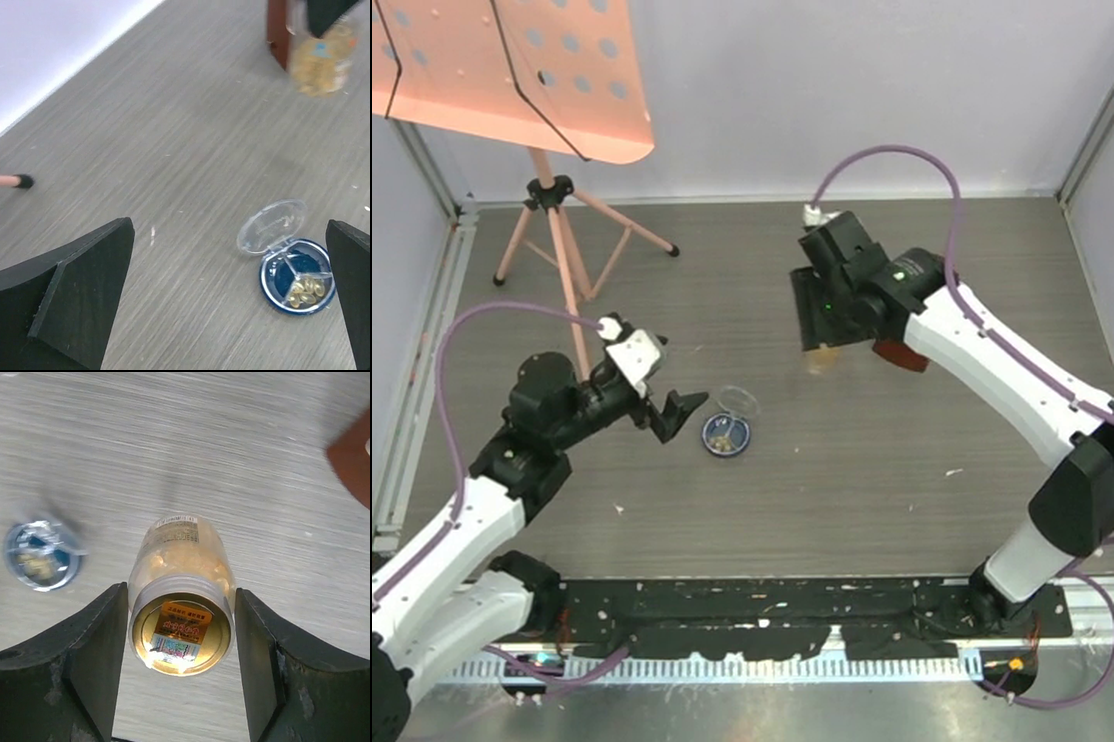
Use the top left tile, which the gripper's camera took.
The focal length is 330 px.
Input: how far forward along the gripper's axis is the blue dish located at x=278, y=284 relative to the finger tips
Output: 53 mm more.
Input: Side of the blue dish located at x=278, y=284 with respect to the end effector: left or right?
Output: My answer: right.
